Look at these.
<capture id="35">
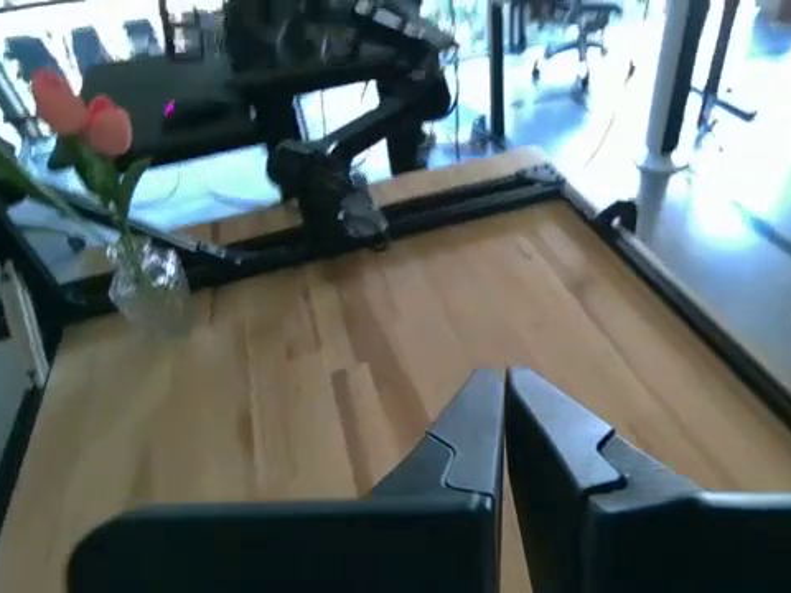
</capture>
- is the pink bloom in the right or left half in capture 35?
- Left
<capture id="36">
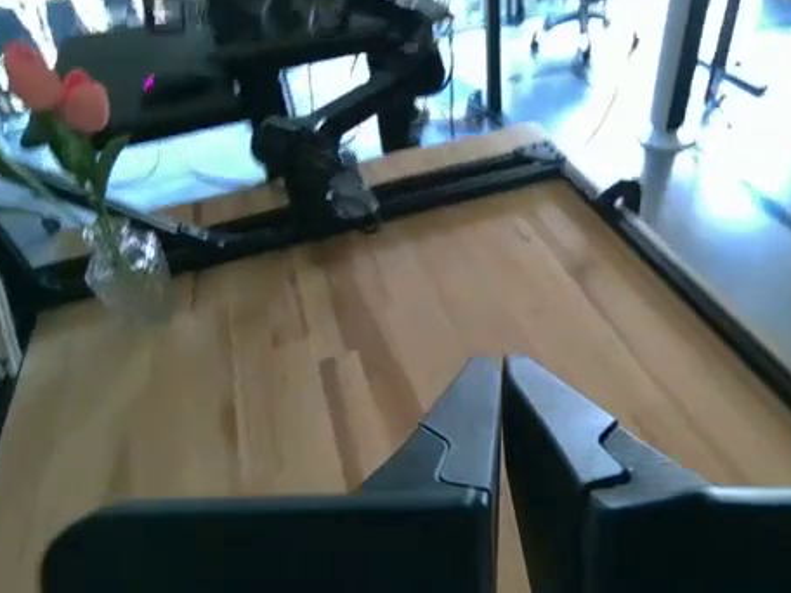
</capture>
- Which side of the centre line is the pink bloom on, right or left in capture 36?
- Left
